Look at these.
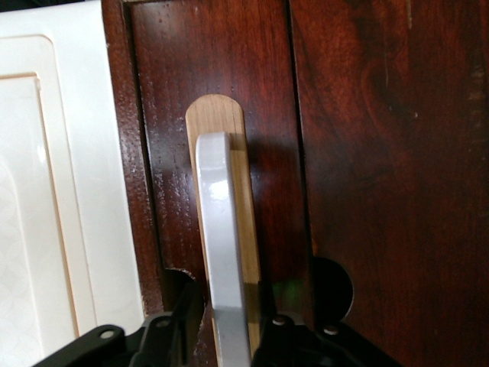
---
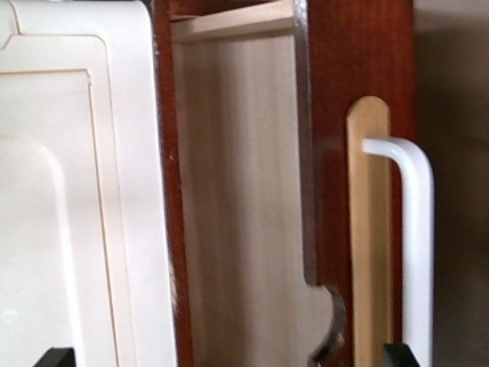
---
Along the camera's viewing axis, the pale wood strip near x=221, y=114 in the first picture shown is 14.7 centimetres out.
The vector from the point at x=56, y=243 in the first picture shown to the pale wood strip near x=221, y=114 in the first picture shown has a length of 11.6 centimetres.
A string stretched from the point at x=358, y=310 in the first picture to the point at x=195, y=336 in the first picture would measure 8.7 centimetres.
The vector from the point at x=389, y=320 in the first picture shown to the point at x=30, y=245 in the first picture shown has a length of 20.1 centimetres.
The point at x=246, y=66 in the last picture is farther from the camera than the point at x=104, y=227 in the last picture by 4.9 centimetres.
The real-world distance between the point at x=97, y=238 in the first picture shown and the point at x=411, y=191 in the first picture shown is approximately 16.8 centimetres.
